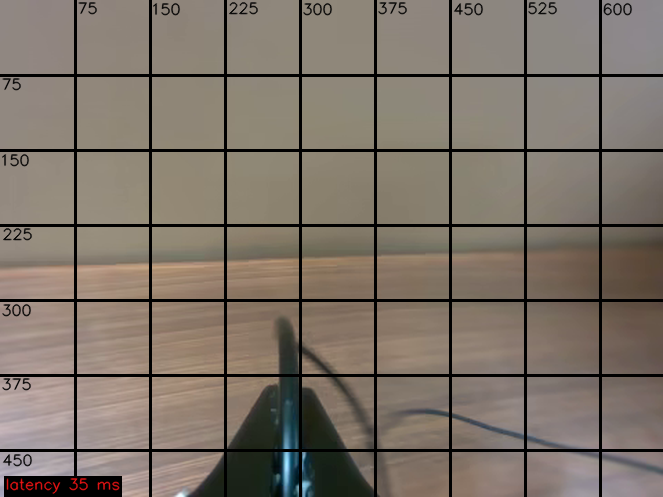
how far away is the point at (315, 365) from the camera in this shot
About 0.504 metres
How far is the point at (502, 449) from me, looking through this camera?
About 0.493 metres
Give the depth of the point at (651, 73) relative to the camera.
About 0.567 metres
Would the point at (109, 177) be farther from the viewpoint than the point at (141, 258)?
No
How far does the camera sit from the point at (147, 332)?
About 0.478 metres
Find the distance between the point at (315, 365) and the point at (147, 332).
About 0.191 metres
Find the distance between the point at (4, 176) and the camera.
About 0.417 metres
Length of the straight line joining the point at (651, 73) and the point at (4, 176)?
About 0.736 metres
